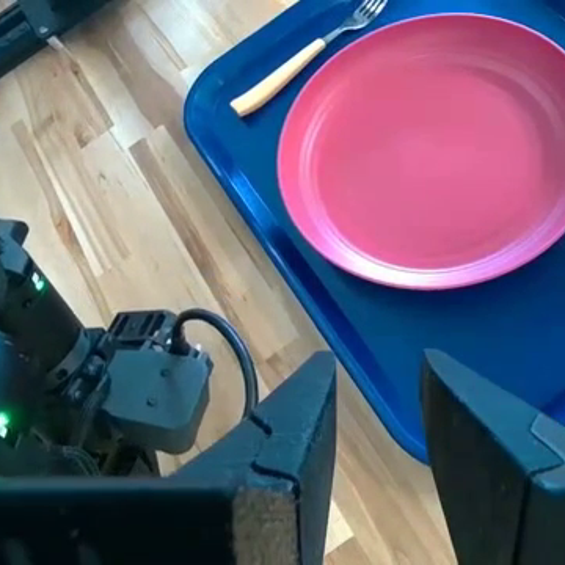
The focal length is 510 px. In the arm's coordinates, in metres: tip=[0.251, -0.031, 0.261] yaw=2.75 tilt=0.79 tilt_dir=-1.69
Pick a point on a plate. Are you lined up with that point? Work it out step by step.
Plate: pixel (441, 157)
Where the gripper would land if lowered straight down: (453, 456)
Error right in the picture ≈ 0.012 m, ignoring height (the point only appears left of the landing spot because of the viewpoint)
Error up in the picture ≈ 0.234 m
Picture right, in the arm's axes = (cos(yaw), sin(yaw)) = (cos(2.75), sin(2.75)) = (-0.924, 0.382)
Picture up, in the arm's axes = (-sin(yaw), cos(yaw)) = (-0.382, -0.924)
Move = error right × picture right + error up × picture up = 0.012 × (-0.924, 0.382) + 0.234 × (-0.382, -0.924) = (-0.100, -0.212) m
Target = tip + move = (0.251, -0.031) + (-0.100, -0.212) = (0.151, -0.243) m
Length of the move = √((-0.100)² + (-0.212)²) = 0.234 m
Lined up (within 0.02 m)? 0.234 ≥ 0.02, so no
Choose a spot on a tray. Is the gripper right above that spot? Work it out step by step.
Tray: pixel (564, 328)
Where the gripper would land if lowered straight down: (453, 456)
Error right in the picture ≈ 0.085 m
Error up in the picture ≈ 0.085 m
Picture right, in the arm's axes = (cos(yaw), sin(yaw)) = (cos(2.75), sin(2.75)) = (-0.924, 0.382)
Picture up, in the arm's axes = (-sin(yaw), cos(yaw)) = (-0.382, -0.924)
Move = error right × picture right + error up × picture up = 0.085 × (-0.924, 0.382) + 0.085 × (-0.382, -0.924) = (-0.111, -0.046) m
Target = tip + move = (0.251, -0.031) + (-0.111, -0.046) = (0.140, -0.077) m
Length of the move = √((-0.111)² + (-0.046)²) = 0.120 m
Lined up (within 0.02 m)? 0.120 ≥ 0.02, so no
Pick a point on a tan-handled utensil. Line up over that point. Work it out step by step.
Tan-handled utensil: pixel (270, 85)
Where the gripper would land if lowered straight down: (453, 456)
Error right in the picture ≈ -0.141 m
Error up in the picture ≈ 0.340 m
Picture right, in the arm's axes = (cos(yaw), sin(yaw)) = (cos(2.75), sin(2.75)) = (-0.924, 0.382)
Picture up, in the arm's axes = (-sin(yaw), cos(yaw)) = (-0.382, -0.924)
Move = error right × picture right + error up × picture up = -0.141 × (-0.924, 0.382) + 0.340 × (-0.382, -0.924) = (0.000, -0.368) m
Target = tip + move = (0.251, -0.031) + (0.000, -0.368) = (0.251, -0.399) m
Length of the move = √(0.000² + (-0.368)²) = 0.368 m
Lined up to begin with (within 0.02 m)? 0.368 ≥ 0.02, so no
